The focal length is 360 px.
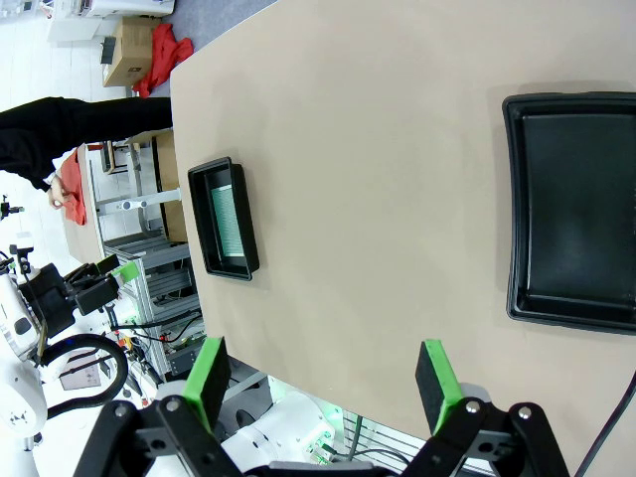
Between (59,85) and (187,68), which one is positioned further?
(59,85)

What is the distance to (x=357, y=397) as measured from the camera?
1.567 ft

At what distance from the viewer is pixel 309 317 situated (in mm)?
502

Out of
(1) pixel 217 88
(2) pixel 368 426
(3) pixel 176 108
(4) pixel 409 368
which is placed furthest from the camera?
(2) pixel 368 426

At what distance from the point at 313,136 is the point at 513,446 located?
39.7cm

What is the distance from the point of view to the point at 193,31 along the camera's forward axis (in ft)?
6.27

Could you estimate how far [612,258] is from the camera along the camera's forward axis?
0.23 meters

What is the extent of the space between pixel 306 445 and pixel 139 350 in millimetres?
1275

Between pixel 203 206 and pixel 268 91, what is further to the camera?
pixel 203 206

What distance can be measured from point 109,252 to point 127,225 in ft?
4.06

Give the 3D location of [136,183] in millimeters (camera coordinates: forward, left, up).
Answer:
(1932, 1099, 389)

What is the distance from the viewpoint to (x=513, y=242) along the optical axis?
26.4 centimetres

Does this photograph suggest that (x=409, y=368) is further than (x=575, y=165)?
Yes

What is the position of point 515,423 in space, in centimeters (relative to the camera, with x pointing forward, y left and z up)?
(7.9, -5.5, -4.9)

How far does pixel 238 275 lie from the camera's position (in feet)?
1.81

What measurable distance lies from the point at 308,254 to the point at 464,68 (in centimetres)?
30.1

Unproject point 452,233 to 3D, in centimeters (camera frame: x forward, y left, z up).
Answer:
(33.3, -13.3, 1.4)

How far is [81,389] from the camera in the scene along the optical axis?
2166 mm

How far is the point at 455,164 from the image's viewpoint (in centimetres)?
31.4

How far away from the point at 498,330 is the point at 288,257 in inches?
11.68

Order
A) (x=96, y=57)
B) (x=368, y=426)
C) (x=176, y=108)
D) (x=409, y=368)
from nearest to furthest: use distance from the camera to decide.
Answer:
1. (x=409, y=368)
2. (x=176, y=108)
3. (x=368, y=426)
4. (x=96, y=57)

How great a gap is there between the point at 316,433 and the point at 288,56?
0.73m

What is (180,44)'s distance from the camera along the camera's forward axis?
6.375 ft
